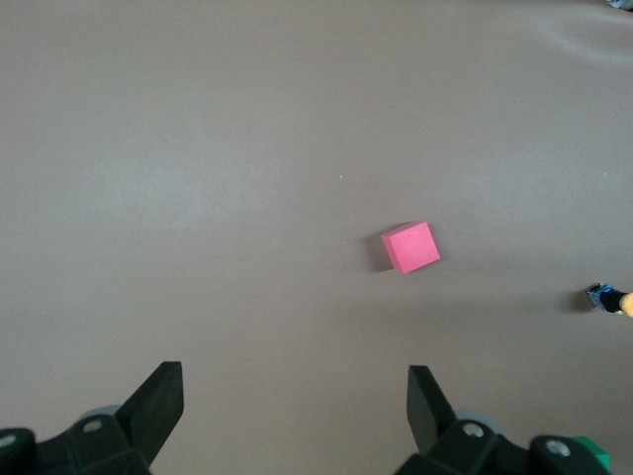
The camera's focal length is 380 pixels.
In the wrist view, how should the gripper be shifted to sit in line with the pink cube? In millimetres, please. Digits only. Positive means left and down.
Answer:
[-141, -23]
